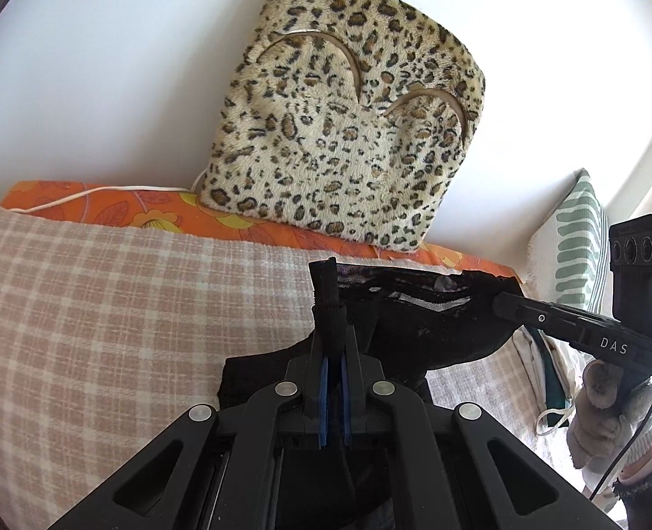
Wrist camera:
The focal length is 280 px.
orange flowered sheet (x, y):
column 114, row 210
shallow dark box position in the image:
No shallow dark box in view.
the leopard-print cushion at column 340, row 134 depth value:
35.6 centimeters.
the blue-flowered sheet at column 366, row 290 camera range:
No blue-flowered sheet in this image.
